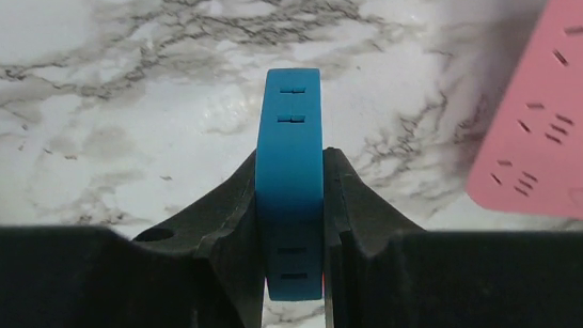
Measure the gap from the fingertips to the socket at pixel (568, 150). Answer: 137 millimeters.
